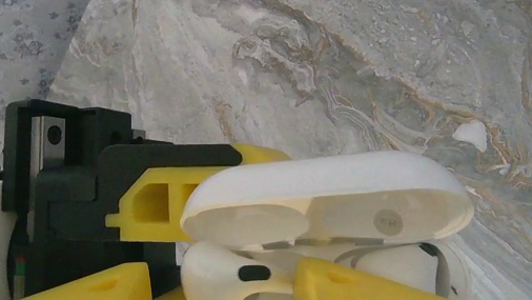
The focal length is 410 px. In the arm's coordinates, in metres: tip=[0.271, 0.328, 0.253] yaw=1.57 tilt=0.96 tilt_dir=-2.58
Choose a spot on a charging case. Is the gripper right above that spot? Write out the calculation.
Charging case: pixel (322, 208)
Where the gripper would land: (223, 280)
Gap right in the image ≈ 0.024 m
Gap up in the image ≈ 0.014 m
Image right, in the arm's axes = (cos(yaw), sin(yaw)) = (cos(1.57), sin(1.57)) = (0.001, 1.000)
Image up, in the arm's axes = (-sin(yaw), cos(yaw)) = (-1.000, 0.001)
Move = gap right × image right + gap up × image up = 0.024 × (0.001, 1.000) + 0.014 × (-1.000, 0.001) = (-0.014, 0.024) m
Goal = tip + move = (0.271, 0.328) + (-0.014, 0.024) = (0.257, 0.352) m
Distance to move = √((-0.014)² + 0.024²) = 0.028 m
Lined up (within 0.02 m)? 0.028 ≥ 0.02, so no
